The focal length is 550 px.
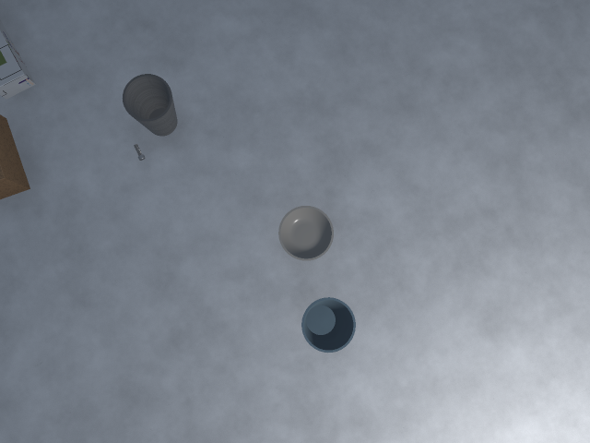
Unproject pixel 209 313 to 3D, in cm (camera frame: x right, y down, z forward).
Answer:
(-12.5, 13.4, 80.3)

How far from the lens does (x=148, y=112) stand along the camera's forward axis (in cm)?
82.0

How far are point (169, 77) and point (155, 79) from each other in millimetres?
107

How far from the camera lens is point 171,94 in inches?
28.68

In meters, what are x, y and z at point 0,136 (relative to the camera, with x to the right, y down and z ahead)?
(-0.412, -0.119, 0.769)

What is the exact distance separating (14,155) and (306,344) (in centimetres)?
50.5

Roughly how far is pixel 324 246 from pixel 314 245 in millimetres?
20

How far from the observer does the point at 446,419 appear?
80.5 cm

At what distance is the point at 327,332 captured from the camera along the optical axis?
0.81m

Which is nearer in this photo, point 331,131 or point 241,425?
point 241,425

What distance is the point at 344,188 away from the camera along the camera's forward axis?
0.84 meters

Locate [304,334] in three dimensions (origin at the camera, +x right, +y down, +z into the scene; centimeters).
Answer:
(1.2, 14.5, 70.5)

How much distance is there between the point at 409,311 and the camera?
0.82 metres

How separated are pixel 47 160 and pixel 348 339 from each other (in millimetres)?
511

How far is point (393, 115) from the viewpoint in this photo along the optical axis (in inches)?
33.61

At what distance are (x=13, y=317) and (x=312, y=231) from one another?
44.9cm

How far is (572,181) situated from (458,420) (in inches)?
16.03

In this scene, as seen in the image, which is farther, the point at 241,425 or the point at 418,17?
the point at 418,17

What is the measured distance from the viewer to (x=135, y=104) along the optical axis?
769mm

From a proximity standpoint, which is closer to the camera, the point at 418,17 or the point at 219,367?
the point at 219,367

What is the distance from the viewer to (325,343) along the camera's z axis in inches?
29.30
